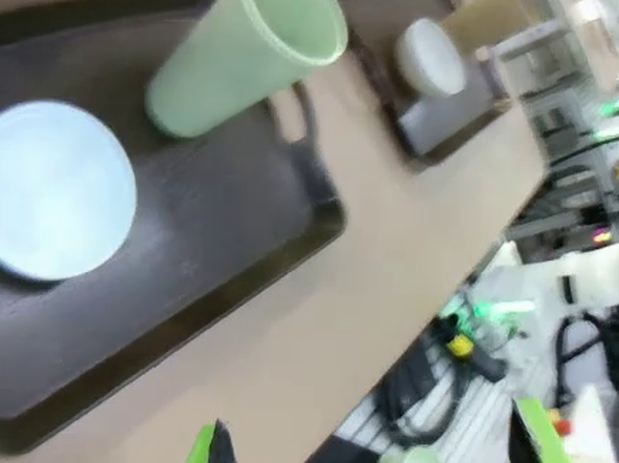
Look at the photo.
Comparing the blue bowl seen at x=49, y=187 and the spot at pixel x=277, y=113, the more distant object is the spot at pixel x=277, y=113.
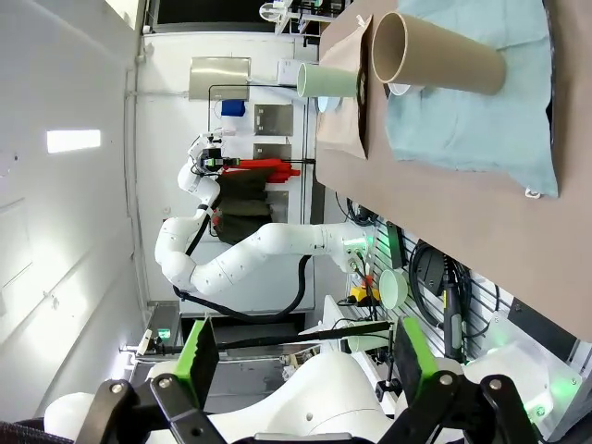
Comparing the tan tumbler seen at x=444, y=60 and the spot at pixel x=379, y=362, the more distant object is the spot at pixel x=379, y=362.
